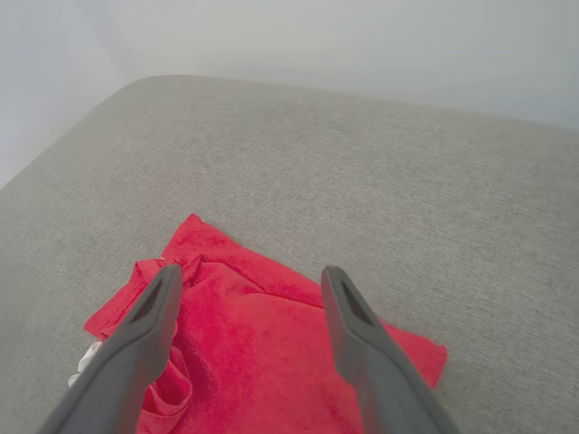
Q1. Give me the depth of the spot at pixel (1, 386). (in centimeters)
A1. 28.9 cm

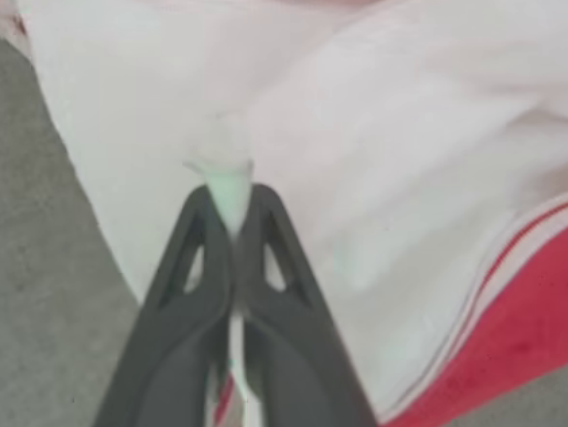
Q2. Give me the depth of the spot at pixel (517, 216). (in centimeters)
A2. 20.1 cm

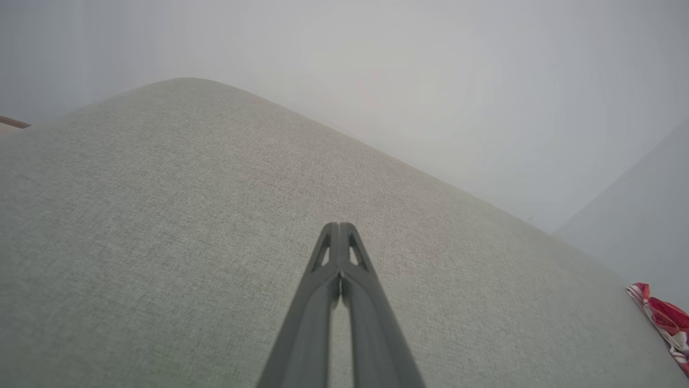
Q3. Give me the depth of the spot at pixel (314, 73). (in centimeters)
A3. 58.5 cm

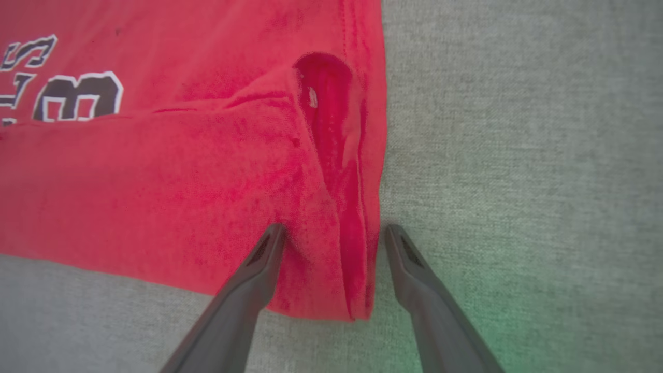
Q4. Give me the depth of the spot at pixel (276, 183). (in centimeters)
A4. 10.2 cm

